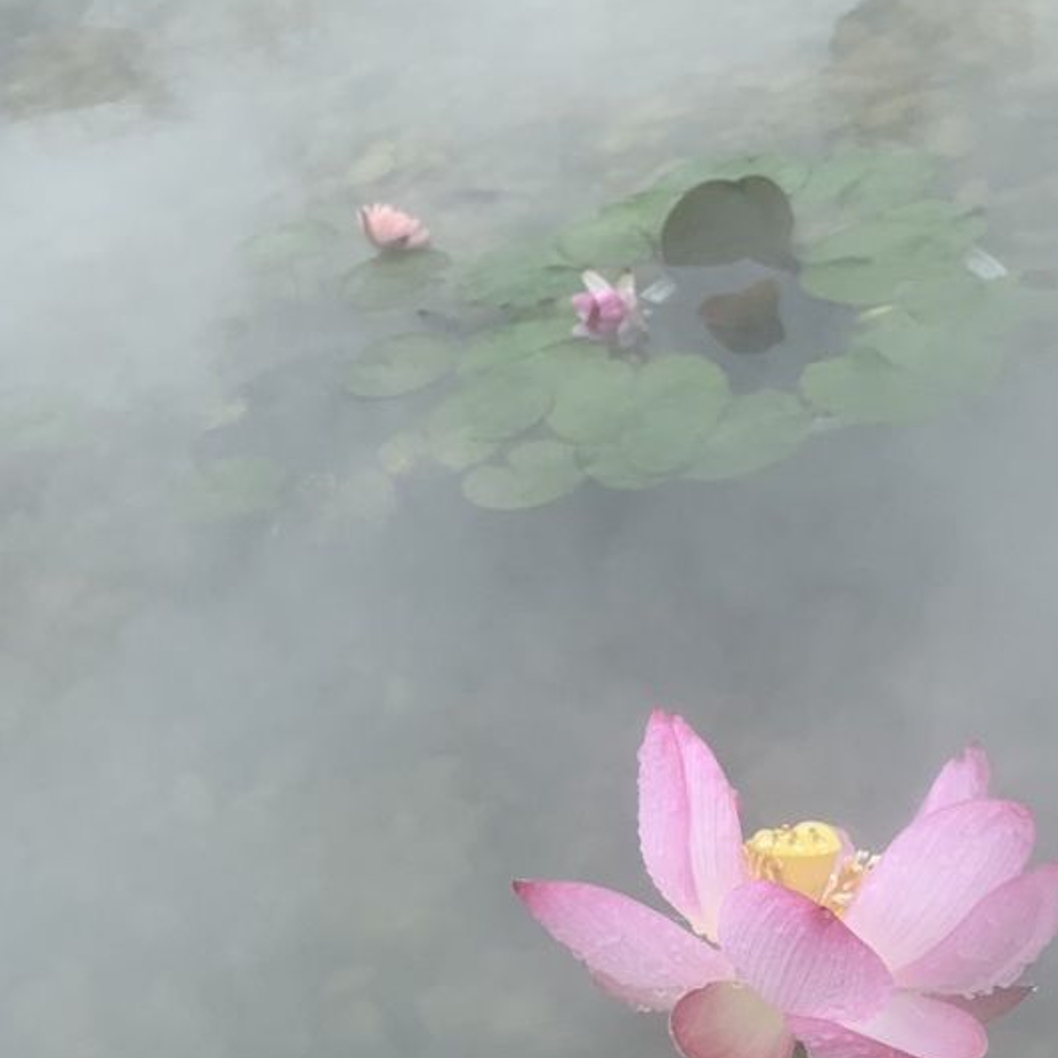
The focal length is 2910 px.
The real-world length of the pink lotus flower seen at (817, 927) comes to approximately 7.1 in.
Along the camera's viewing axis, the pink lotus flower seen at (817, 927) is 37.3 in out.
